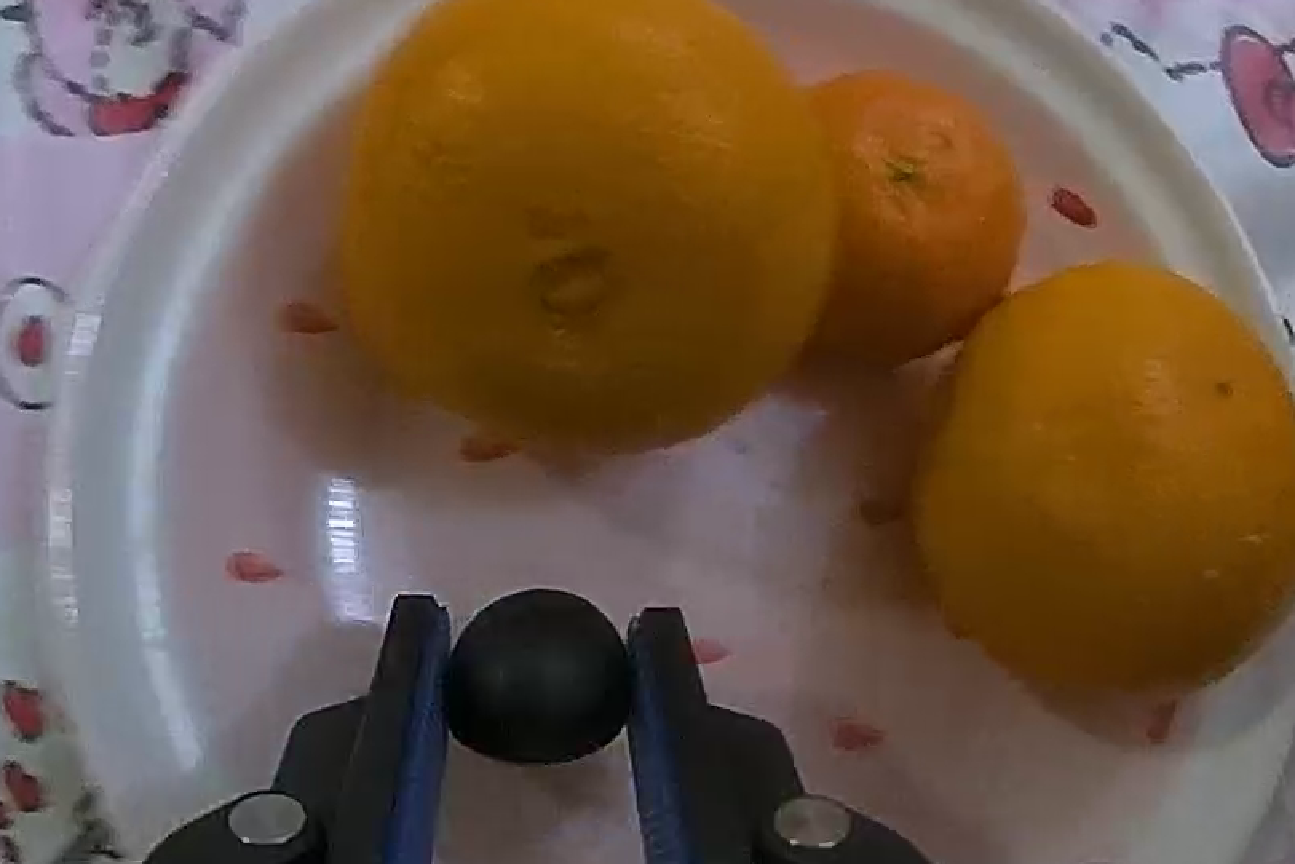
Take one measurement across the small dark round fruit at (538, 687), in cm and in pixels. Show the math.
Actual span ≈ 2.1 cm
Edge pixels: (538, 590), (538, 764)
Span in the image = 764 - 590 = 174 px
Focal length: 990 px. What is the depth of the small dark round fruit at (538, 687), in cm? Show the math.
Distance = focal length × actual span / span in the image = 990 × 2.1 / 174 = 11.9 cm
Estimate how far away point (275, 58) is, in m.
0.126
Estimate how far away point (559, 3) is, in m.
0.100
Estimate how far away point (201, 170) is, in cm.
12.4
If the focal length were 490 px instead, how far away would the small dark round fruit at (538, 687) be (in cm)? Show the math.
Distance = focal length × actual span / span in the image = 490 × 2.1 / 174 = 5.9 cm
